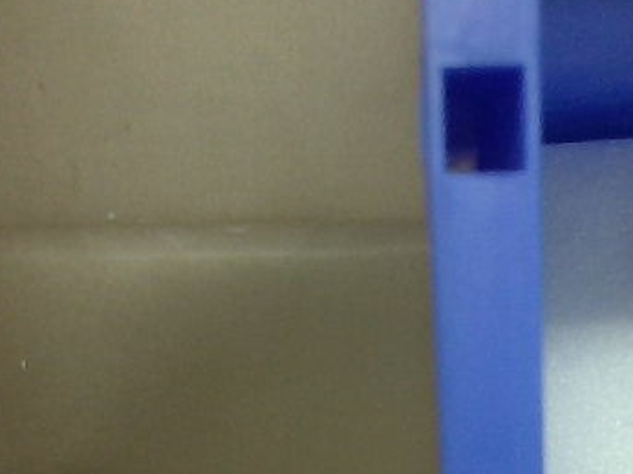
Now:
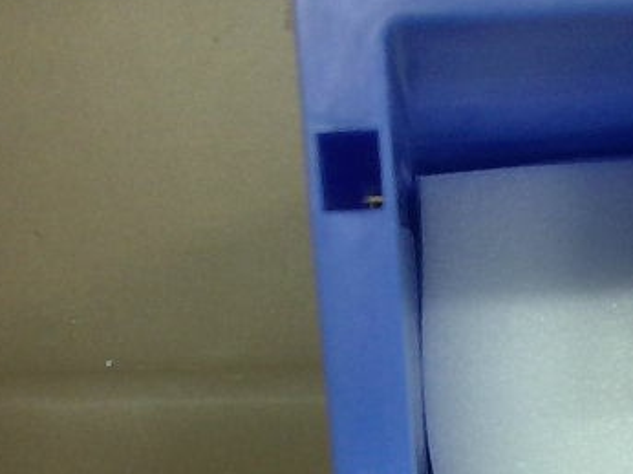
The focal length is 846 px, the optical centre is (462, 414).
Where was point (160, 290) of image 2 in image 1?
[167, 138]
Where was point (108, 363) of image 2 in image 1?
[114, 214]
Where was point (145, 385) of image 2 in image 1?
[151, 237]
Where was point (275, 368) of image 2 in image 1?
[284, 220]
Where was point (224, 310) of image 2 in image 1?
[232, 159]
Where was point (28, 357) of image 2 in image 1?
[31, 208]
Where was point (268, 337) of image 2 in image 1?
[277, 188]
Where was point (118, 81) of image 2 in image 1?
out of view
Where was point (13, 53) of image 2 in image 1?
out of view
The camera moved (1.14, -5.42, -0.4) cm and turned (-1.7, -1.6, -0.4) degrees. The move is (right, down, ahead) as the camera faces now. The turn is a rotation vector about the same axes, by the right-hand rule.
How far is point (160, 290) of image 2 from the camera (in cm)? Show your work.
Match in image 1: (167, 138)
Lens distortion: small
With the camera's turn undone = (167, 138) rotated by (1.7, 1.6, 0.4) degrees = (192, 111)
Disparity in y = 111 - 290 = -179 px
Pixels from centre = 111 - 414 = -303 px
Depth = (focal length * move down - pixels from centre * move ahead) / disparity = (846 * (-5.42) - (-303) * (-0.4)) / (-179) = (-4585.32 - 121.2) / (-179) = -4706.52 / (-179) = 26.3 cm
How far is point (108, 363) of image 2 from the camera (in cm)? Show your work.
Match in image 1: (114, 214)
Lens distortion: small
With the camera's turn undone = (114, 214) rotated by (1.7, 1.6, 0.4) degrees = (140, 187)
Disparity in y = 187 - 363 = -176 px
Pixels from centre = 187 - 414 = -227 px
Depth = (focal length * move down - pixels from centre * move ahead) / disparity = (846 * (-5.42) - (-227) * (-0.4)) / (-176) = (-4585.32 - 90.8) / (-176) = -4676.12 / (-176) = 26.6 cm
